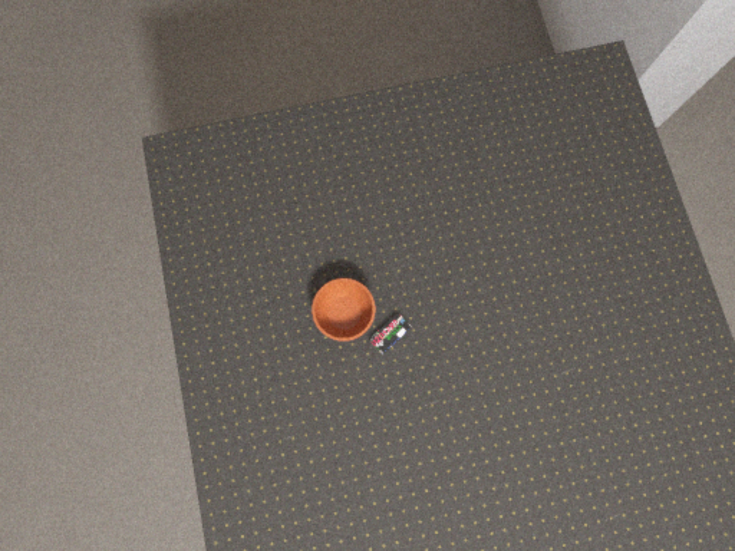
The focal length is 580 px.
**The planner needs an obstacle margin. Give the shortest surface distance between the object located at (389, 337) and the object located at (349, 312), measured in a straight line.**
23 mm

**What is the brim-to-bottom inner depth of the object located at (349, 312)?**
44 mm

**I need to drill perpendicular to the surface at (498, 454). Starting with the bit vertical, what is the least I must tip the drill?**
0 deg

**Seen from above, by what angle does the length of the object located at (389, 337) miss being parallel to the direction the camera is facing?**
44 deg

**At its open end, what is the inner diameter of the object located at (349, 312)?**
104 mm

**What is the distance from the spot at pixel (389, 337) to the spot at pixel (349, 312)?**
89 mm

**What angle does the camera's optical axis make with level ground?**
77 deg

